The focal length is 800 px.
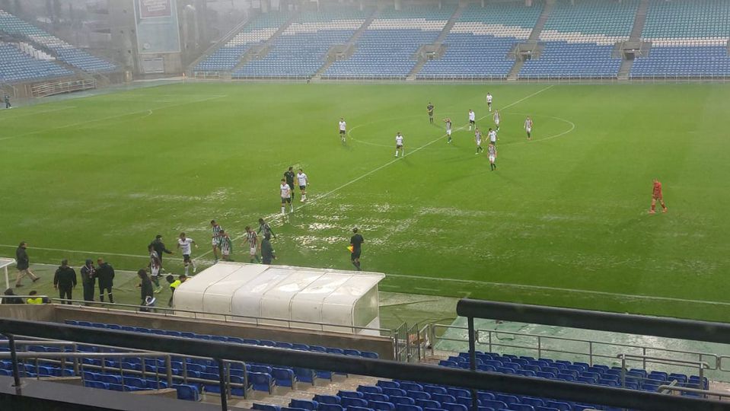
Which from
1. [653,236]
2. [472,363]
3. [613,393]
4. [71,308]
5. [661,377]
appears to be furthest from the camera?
[653,236]

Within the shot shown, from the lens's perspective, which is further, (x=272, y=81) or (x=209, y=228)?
(x=272, y=81)

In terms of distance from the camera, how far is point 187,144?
1574 inches

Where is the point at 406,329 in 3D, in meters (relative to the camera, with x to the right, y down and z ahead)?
(0.77, 2.31, 15.00)

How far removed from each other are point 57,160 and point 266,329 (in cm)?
2553

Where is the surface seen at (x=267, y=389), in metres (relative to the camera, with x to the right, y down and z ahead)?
(-1.47, 2.78, 12.12)

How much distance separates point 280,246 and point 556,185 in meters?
10.9

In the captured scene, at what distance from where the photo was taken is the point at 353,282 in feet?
53.8

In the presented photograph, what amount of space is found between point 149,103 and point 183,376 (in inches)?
1919

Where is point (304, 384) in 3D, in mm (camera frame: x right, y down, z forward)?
(-977, 2912, 13023)

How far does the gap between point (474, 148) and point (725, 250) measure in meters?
15.9

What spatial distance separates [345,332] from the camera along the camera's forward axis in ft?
50.9

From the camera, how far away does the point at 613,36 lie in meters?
65.8

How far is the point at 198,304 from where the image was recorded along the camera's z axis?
1672 cm

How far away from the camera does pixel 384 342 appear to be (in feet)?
47.2

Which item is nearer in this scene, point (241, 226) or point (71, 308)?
point (71, 308)

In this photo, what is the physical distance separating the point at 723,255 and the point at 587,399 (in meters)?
19.9

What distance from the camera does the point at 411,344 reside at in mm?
14883

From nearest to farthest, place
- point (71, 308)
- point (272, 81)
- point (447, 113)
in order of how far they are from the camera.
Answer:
point (71, 308), point (447, 113), point (272, 81)

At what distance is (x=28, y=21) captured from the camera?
7450cm

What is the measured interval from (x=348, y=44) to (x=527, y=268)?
58557mm

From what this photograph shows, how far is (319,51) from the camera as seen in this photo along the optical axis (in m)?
75.6
